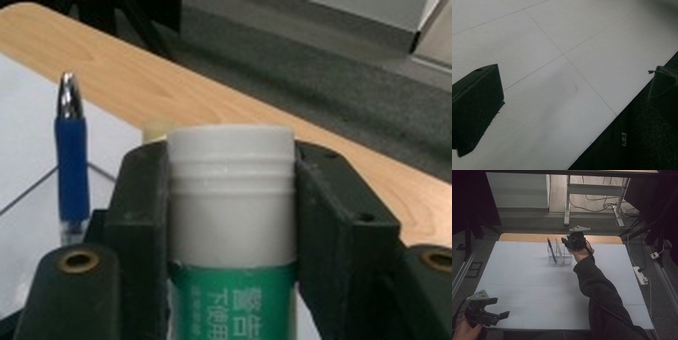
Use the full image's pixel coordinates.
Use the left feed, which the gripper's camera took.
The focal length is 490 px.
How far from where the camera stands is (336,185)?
3.27 inches

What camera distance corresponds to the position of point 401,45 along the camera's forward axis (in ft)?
5.25

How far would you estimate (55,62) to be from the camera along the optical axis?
0.43 m

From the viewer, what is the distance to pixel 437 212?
328mm

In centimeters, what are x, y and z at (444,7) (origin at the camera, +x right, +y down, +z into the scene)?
(78.9, -59.1, 182.2)

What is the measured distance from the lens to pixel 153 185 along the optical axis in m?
0.08

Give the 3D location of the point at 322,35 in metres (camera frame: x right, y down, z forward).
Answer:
(0.323, -0.456, 1.666)

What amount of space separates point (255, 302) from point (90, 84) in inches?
14.15

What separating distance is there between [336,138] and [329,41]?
4.428 ft

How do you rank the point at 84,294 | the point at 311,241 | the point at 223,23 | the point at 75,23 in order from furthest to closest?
1. the point at 223,23
2. the point at 75,23
3. the point at 311,241
4. the point at 84,294

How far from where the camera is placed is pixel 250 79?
1481 millimetres

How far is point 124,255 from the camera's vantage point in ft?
0.23

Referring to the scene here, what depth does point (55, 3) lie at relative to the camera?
136.8 cm

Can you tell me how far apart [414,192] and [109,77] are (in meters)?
0.26

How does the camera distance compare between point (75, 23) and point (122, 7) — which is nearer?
point (75, 23)

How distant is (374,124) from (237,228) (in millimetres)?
1344

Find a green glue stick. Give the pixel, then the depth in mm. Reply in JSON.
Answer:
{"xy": [230, 224], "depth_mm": 87}

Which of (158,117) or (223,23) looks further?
(223,23)
